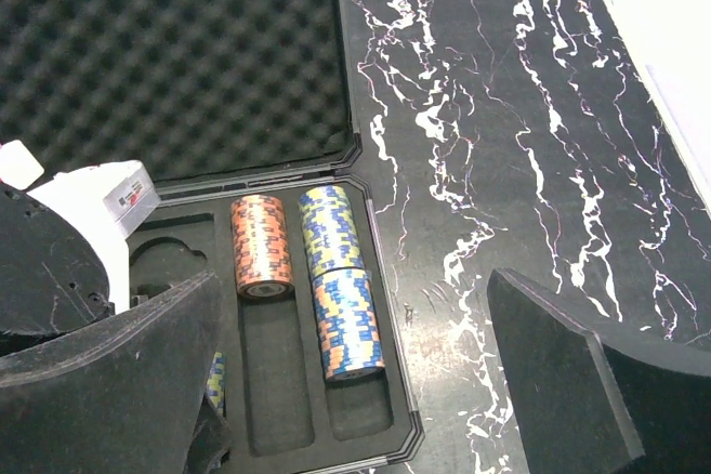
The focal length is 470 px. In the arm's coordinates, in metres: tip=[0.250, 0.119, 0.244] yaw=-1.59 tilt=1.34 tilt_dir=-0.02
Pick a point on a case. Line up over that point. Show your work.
Case: at (159, 60)
Where the gripper would land: (359, 366)
Gap right in the picture ≈ -0.147 m
Gap up in the picture ≈ 0.215 m
Picture right, in the arm's axes = (cos(yaw), sin(yaw)) = (cos(-1.59), sin(-1.59)) = (-0.019, -1.000)
Picture up, in the arm's axes = (-sin(yaw), cos(yaw)) = (1.000, -0.019)
Move = gap right × picture right + gap up × picture up = -0.147 × (-0.019, -1.000) + 0.215 × (1.000, -0.019) = (0.218, 0.143) m
Goal = tip + move = (0.250, 0.119) + (0.218, 0.143) = (0.468, 0.262) m
Length of the move = √(0.218² + 0.143²) = 0.261 m
Already lined up (within 0.02 m)? 0.261 ≥ 0.02, so no
